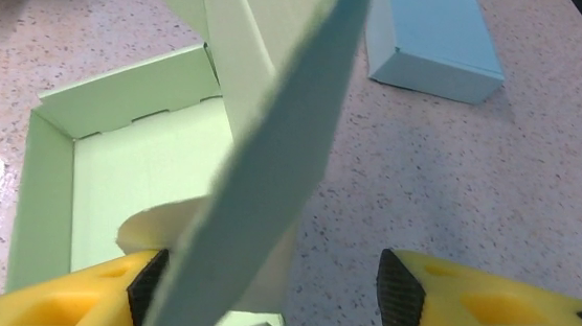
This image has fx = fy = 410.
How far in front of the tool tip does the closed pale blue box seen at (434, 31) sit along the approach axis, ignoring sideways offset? The approach depth from the fingertips to the closed pale blue box seen at (434, 31) is about 29.8 centimeters.
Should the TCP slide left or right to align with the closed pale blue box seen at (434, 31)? Relative to my fingers, the closed pale blue box seen at (434, 31) is on my right.
